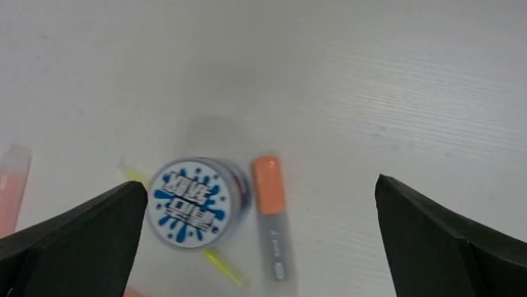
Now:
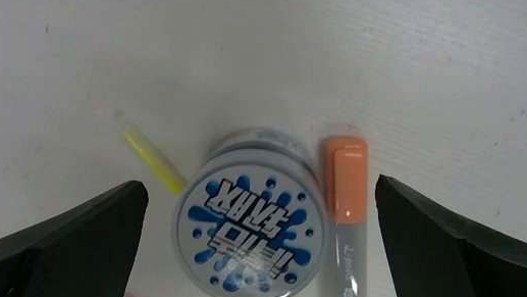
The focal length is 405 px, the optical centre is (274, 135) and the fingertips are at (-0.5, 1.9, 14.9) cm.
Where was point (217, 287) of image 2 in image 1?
[172, 240]
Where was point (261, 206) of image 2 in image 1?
[194, 185]
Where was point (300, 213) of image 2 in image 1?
[216, 187]
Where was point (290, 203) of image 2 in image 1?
[209, 181]
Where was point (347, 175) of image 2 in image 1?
[266, 179]
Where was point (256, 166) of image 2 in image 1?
[191, 162]
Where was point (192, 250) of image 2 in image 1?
[156, 218]
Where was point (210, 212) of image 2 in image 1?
[165, 192]
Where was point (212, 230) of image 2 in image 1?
[167, 203]
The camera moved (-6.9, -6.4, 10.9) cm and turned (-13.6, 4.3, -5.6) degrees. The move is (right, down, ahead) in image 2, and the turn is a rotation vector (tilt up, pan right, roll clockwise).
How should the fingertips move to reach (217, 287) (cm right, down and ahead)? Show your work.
Same point in image 1: (172, 240)
Lens distortion: small
With the camera's turn undone = (172, 240) rotated by (13.6, -4.3, 5.6) degrees = (137, 131)
Parallax in y = 131 - 287 = -156 px
Pixels from centre = 131 - 135 = -4 px
Depth = (focal length * move down - pixels from centre * move ahead) / parallax = (405 * (-6.4) - (-4) * 10.9) / (-156) = (-2592 - (-43.6)) / (-156) = -2548.4 / (-156) = 16.3 cm
Right of the camera = (x - centre x) * depth / focal length = (217 - 274) * 16.3 / 405 = -2.3 cm
Down from the camera = (y - centre y) * depth / focal length = (287 - 135) * 16.3 / 405 = 6.1 cm
From the fingertips = (right, down, depth) - fingertips = (-2.3, 6.1, 16.3) - (-0.5, 1.9, 14.9) = (-1.8, 4.2, 1.4) cm
Between the fingers? no
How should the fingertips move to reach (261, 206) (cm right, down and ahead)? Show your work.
Same point in image 1: (194, 185)
Lens distortion: small
With the camera's turn undone = (194, 185) rotated by (13.6, -4.3, 5.6) degrees = (162, 79)
Parallax in y = 79 - 206 = -127 px
Pixels from centre = 79 - 135 = -56 px
Depth = (focal length * move down - pixels from centre * move ahead) / parallax = (405 * (-6.4) - (-56) * 10.9) / (-127) = (-2592 - (-610.4)) / (-127) = -1981.6 / (-127) = 15.6 cm
Right of the camera = (x - centre x) * depth / focal length = (261 - 274) * 15.6 / 405 = -0.5 cm
Down from the camera = (y - centre y) * depth / focal length = (206 - 135) * 15.6 / 405 = 2.7 cm
From the fingertips = (right, down, depth) - fingertips = (-0.5, 2.7, 15.6) - (-0.5, 1.9, 14.9) = (0.0, 0.8, 0.7) cm
Between the fingers? maybe
